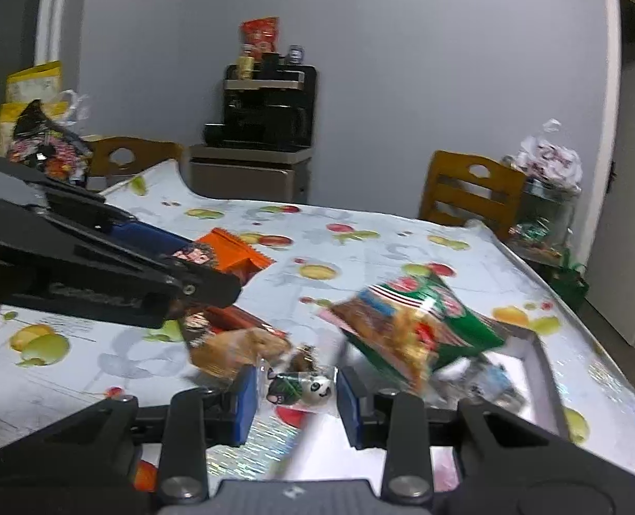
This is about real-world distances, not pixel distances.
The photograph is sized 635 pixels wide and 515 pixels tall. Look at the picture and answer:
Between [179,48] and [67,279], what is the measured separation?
6.189ft

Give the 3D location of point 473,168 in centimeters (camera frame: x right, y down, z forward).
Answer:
(64.5, -37.4, 148.0)

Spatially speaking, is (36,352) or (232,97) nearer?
(36,352)

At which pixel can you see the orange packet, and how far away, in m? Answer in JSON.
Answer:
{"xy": [236, 257], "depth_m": 0.202}

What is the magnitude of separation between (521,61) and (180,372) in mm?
1699

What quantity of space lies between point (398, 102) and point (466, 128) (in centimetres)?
30.3

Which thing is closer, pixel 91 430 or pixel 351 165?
pixel 91 430

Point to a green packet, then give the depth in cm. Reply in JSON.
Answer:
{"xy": [431, 319], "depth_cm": 27.5}

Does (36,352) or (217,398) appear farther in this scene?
(36,352)

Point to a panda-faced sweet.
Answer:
(308,392)

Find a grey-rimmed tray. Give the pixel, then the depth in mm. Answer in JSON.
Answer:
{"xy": [545, 376], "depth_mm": 301}

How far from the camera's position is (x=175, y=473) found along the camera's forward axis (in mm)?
56

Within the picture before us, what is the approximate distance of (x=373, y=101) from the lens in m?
1.514

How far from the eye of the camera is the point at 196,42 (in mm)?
1558

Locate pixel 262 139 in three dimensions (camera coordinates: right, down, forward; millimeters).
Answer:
(-217, -481, 1511)

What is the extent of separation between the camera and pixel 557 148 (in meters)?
1.236

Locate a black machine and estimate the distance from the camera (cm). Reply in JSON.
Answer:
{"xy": [267, 107], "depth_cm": 145.2}

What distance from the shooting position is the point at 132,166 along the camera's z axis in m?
0.924

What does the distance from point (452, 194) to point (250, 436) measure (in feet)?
4.746

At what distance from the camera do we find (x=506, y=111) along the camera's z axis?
4.617ft

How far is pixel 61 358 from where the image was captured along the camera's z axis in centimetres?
30.4

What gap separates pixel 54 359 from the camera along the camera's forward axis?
30.1 cm
